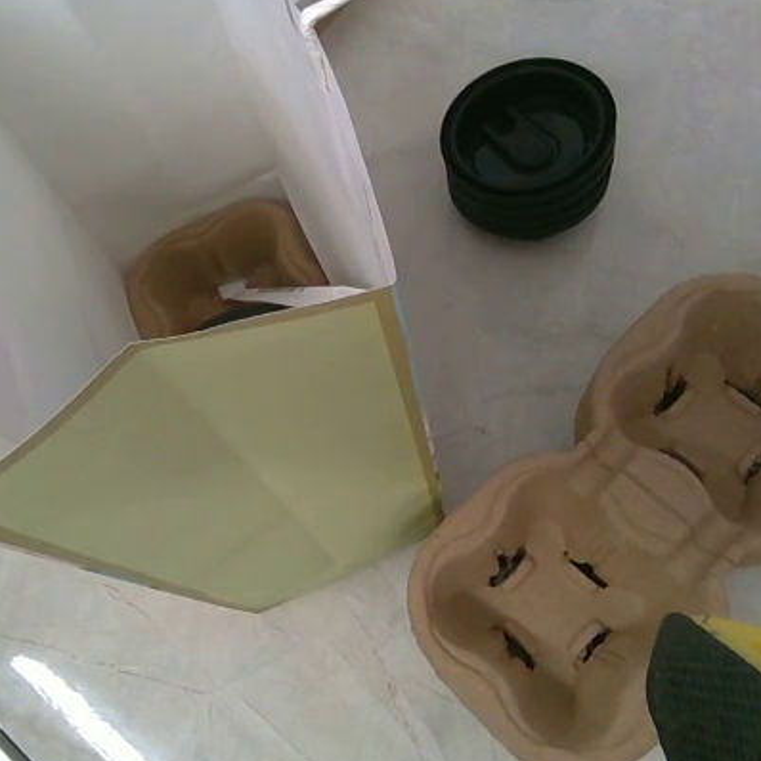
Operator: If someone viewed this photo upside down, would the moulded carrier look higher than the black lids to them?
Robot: yes
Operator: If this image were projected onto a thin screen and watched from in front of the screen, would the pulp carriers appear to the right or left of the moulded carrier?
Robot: right
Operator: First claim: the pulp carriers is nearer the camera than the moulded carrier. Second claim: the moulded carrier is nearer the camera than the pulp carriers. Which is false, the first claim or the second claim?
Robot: the second claim
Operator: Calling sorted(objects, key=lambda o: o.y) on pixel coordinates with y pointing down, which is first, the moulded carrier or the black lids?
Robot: the black lids
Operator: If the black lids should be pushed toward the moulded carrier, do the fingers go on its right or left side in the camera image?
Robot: right
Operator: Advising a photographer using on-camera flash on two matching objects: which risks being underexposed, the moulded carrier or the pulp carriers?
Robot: the moulded carrier
